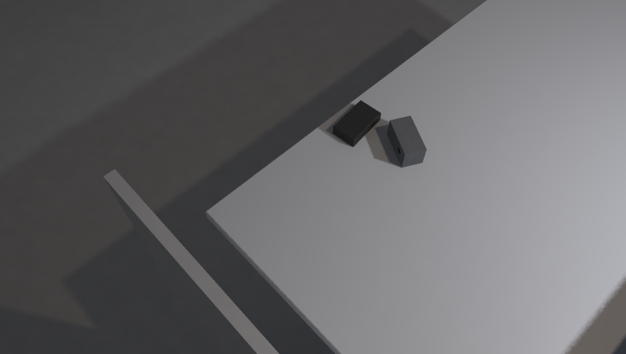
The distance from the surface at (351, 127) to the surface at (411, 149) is 13.9 centimetres.
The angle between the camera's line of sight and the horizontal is 58°.
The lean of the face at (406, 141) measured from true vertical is 90°.
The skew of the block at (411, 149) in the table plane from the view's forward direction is 16°.
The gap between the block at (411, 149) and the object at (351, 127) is 3.4 centimetres.
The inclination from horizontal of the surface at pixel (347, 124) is 0°.
